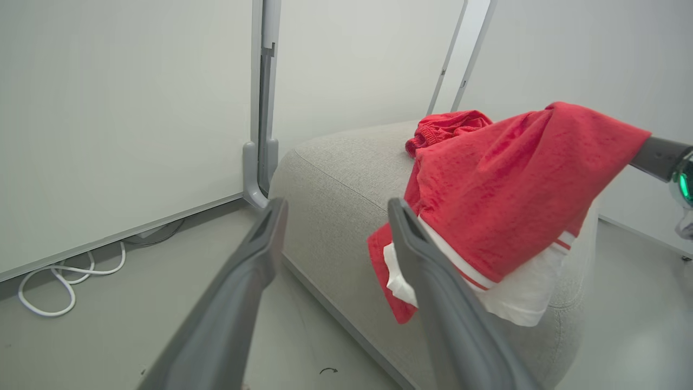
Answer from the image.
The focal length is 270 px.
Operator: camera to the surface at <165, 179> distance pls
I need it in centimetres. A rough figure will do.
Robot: 62 centimetres
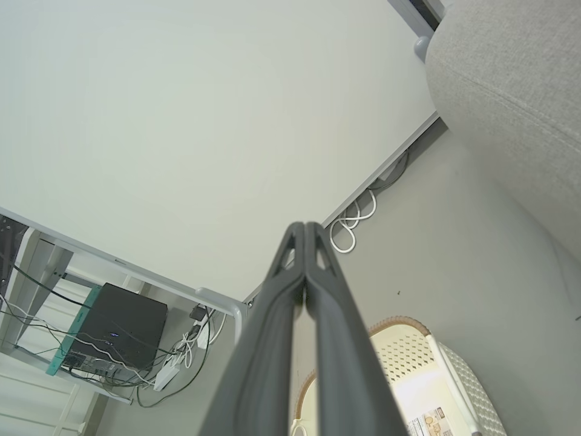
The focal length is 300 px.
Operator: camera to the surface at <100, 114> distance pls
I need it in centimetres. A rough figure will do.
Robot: 66 centimetres
